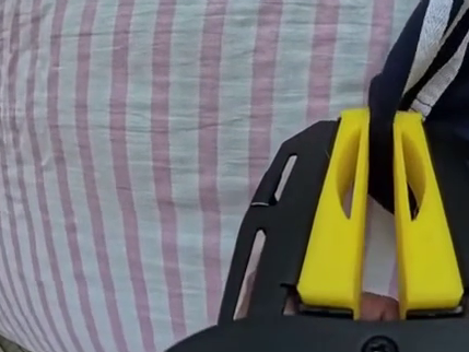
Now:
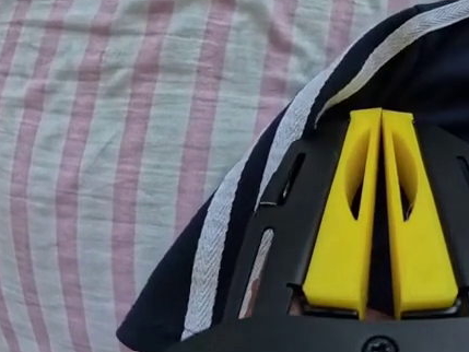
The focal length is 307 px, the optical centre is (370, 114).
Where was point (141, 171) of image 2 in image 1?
out of view
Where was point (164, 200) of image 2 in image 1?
[361, 3]
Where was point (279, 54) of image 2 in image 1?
out of view
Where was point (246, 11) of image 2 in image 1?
out of view
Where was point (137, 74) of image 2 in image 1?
out of view
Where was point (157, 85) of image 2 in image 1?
out of view
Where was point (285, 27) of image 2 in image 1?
out of view
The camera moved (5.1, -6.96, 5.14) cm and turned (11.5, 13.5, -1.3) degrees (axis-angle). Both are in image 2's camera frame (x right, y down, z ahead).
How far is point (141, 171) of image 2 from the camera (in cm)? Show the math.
Same point in image 1: out of view, so can't triangulate
Depth: about 11.9 cm
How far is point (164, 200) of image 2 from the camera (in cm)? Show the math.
Same point in image 1: (361, 3)
Lens distortion: too large to triangulate
Depth: about 12.1 cm
